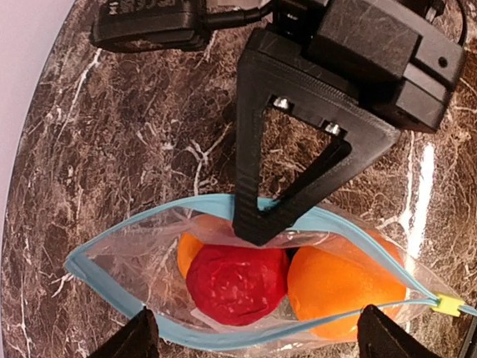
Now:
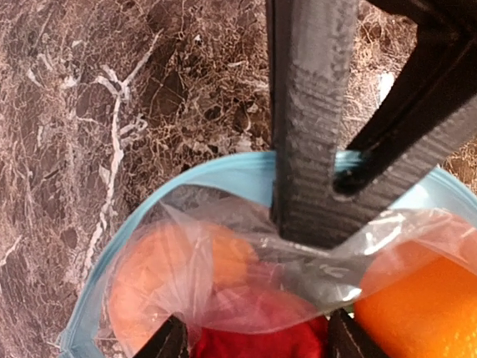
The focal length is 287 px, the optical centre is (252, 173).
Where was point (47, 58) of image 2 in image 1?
[153, 127]
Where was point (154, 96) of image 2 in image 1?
[223, 165]
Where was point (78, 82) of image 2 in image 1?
[174, 147]
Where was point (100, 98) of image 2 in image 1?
[188, 161]
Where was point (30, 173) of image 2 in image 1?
[131, 200]
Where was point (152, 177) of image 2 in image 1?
hidden
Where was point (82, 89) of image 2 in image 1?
[177, 153]
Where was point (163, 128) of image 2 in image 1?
[227, 186]
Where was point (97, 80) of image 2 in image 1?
[187, 148]
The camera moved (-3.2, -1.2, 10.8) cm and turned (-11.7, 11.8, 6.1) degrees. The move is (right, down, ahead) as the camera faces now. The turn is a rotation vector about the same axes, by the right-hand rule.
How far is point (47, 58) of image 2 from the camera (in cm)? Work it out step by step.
Match in image 1: (153, 127)
Lens distortion: too large to triangulate
Depth ≈ 17.1 cm
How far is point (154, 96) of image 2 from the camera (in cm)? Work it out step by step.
Match in image 1: (223, 165)
Lens distortion: too large to triangulate
Depth ≈ 17.3 cm
